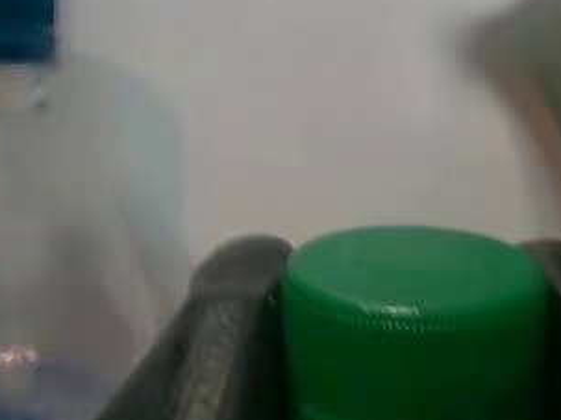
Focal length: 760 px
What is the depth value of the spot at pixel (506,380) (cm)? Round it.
7 cm

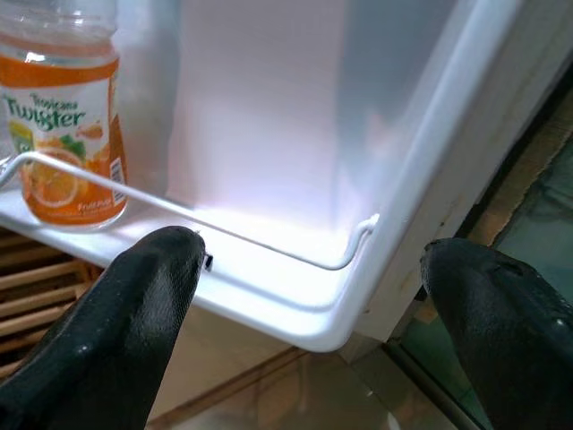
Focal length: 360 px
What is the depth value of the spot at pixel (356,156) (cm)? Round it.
20 cm

